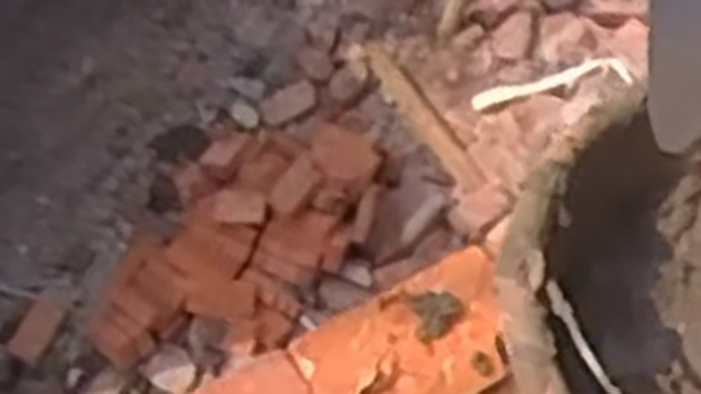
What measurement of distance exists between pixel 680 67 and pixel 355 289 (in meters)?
2.327

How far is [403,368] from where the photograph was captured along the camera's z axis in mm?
778

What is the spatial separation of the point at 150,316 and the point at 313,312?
1.094ft

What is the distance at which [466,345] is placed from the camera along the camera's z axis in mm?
787

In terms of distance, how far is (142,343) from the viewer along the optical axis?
8.994 ft

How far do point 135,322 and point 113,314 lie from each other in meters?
0.045

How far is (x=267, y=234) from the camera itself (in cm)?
290.3

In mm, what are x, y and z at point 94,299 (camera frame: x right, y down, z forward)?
(-523, 211, 2851)

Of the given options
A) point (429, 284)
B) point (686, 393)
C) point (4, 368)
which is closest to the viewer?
point (686, 393)

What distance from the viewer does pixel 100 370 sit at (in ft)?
9.209

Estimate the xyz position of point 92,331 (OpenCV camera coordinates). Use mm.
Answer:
(-506, 267, 2738)

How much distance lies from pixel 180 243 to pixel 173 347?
0.789 feet

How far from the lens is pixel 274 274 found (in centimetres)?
288.2

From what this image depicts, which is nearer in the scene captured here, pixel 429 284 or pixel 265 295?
pixel 429 284

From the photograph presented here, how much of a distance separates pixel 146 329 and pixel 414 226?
0.626 meters

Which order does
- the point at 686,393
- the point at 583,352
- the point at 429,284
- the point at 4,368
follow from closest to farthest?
the point at 583,352 → the point at 686,393 → the point at 429,284 → the point at 4,368

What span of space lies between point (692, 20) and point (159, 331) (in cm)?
228.3

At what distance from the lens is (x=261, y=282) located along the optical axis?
9.423 feet

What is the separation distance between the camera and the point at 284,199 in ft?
9.643

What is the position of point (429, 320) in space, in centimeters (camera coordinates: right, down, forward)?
(4.5, 7.1, 78.6)

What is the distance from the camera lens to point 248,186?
2943 millimetres

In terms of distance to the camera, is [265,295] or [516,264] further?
[265,295]

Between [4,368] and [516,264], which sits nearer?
[516,264]
